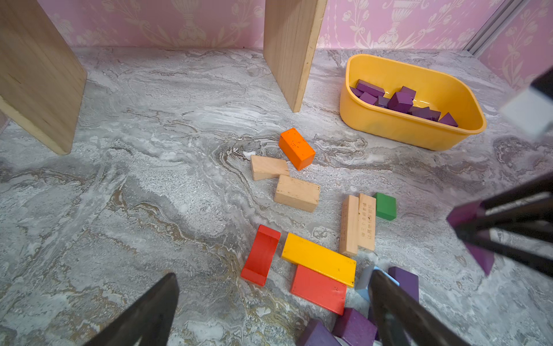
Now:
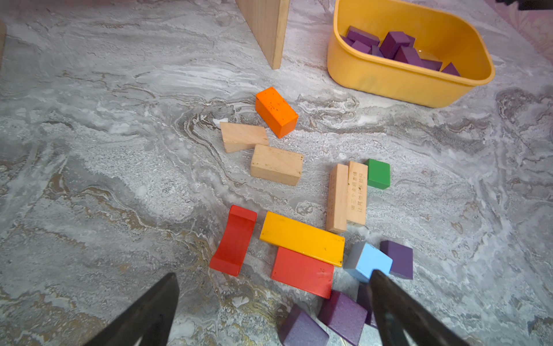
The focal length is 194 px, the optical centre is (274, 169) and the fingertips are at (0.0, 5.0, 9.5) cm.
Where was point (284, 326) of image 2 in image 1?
[301, 338]
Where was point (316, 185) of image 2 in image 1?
[330, 213]
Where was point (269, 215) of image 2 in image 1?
[289, 236]
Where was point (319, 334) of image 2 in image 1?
[333, 344]
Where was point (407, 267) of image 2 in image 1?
[414, 292]
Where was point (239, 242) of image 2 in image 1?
[264, 258]
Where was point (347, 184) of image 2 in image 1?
[358, 213]
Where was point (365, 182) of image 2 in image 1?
[374, 213]
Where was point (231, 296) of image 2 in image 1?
[255, 306]
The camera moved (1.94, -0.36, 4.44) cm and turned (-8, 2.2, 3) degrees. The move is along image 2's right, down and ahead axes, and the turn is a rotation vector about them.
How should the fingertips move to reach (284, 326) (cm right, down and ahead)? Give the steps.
In image 1: (301, 338)
Lens distortion: small
With the camera's turn undone = (301, 338) rotated by (8, -2.2, -3) degrees = (298, 293)
Shift in y = 293 - 326 = -33 px
Pixels from centre = 293 - 169 = 124 px
Depth = (focal length × move down - pixels from centre × move ahead) / shift = (194 × (-0.36) - 124 × 4.44) / (-33) = (-69.84 - 550.56) / (-33) = -620.4 / (-33) = 18.8 cm
Right of the camera ≈ 1.0 cm
Down from the camera ≈ 14.2 cm
Offset = (right, down, depth) - fingertips = (1.0, 14.2, 18.8) - (0.0, 5.0, 9.5) = (1.0, 9.2, 9.3) cm
Between the fingers? no
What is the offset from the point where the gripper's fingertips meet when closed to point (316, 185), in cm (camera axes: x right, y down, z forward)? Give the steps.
In image 1: (330, 213)
Lens distortion: small
With the camera's turn undone = (330, 213) rotated by (8, -2.2, -3) degrees = (322, 182)
Shift in x = 322 - 316 = 6 px, too small to triangulate
Depth by eye ≈ 25.2 cm
Right of the camera ≈ 5.5 cm
Down from the camera ≈ 1.9 cm
Offset = (right, down, depth) - fingertips = (5.5, 1.9, 25.2) - (0.0, 5.0, 9.5) = (5.5, -3.1, 15.7) cm
Between the fingers? no
